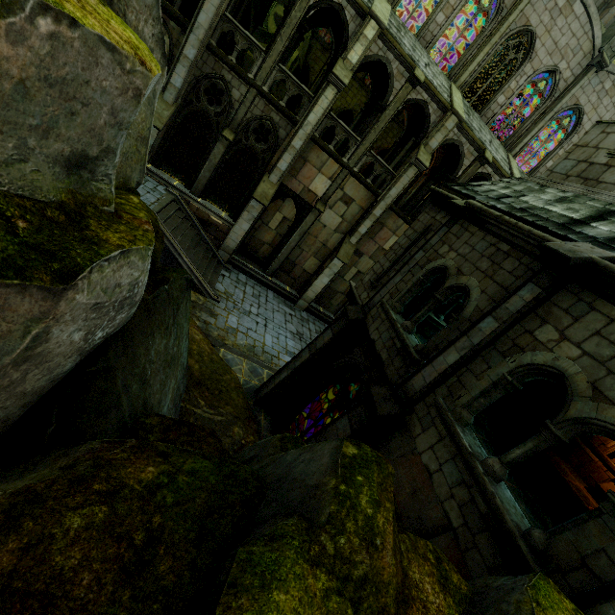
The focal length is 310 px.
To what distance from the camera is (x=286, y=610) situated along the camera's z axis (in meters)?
1.98

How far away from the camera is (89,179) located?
2648 millimetres

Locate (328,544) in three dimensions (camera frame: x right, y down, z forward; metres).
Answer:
(0.17, 1.90, 2.47)

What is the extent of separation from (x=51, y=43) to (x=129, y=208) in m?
1.60

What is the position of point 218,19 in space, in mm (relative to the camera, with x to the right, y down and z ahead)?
(-3984, -12898, 13781)

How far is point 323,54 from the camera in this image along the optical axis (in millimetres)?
29719

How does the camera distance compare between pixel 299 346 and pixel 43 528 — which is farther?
pixel 299 346

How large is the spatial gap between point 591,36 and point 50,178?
27.9 metres

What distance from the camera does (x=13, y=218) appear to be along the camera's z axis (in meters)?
2.13

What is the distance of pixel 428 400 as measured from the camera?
20.8 feet

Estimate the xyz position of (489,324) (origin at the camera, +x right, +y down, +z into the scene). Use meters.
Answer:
(3.49, 0.32, 5.90)

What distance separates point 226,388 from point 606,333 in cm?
981

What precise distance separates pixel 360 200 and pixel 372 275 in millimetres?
9171

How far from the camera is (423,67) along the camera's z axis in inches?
625

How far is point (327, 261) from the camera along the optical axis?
1988 centimetres

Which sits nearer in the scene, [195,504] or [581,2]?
[195,504]

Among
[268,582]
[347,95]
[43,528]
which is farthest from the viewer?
[347,95]

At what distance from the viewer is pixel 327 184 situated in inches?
701

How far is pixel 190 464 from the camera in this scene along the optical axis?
10.6 feet

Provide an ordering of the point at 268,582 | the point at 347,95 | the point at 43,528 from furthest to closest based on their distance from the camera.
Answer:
the point at 347,95
the point at 43,528
the point at 268,582

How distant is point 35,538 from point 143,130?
164 inches

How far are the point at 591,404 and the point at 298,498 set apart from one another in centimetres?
420
